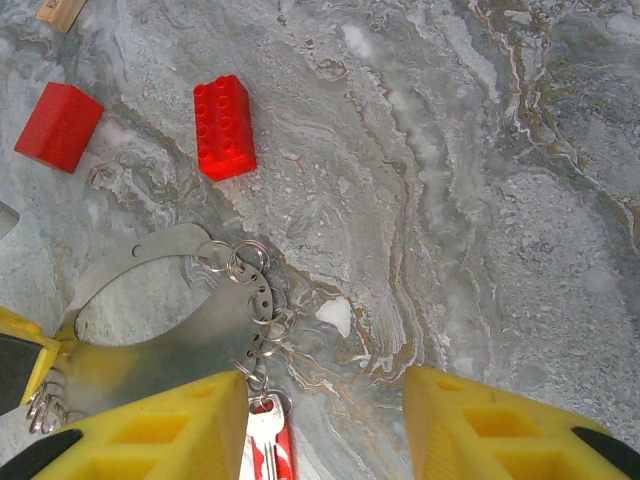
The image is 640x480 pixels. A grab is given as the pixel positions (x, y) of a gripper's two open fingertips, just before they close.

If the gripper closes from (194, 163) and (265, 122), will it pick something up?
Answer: Yes

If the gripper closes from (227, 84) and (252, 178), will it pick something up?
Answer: Yes

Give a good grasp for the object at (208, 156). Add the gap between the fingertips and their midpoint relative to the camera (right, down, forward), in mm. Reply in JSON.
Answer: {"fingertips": [[193, 144], [265, 121]], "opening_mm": 54, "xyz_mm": [-62, -72, 261]}

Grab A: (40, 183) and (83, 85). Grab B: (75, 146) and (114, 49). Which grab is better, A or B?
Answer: A

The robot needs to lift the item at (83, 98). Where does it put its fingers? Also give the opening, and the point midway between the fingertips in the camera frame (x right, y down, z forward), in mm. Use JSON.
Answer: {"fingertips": [[43, 181], [95, 86]], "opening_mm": 87, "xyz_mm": [-200, -85, 307]}

